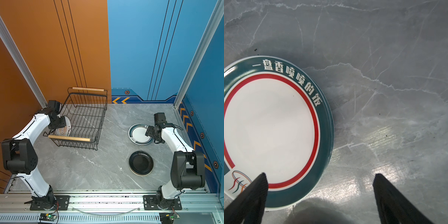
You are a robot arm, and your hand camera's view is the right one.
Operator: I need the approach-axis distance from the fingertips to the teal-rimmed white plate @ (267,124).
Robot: Around 3.6 inches.
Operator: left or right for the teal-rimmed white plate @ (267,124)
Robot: Left.
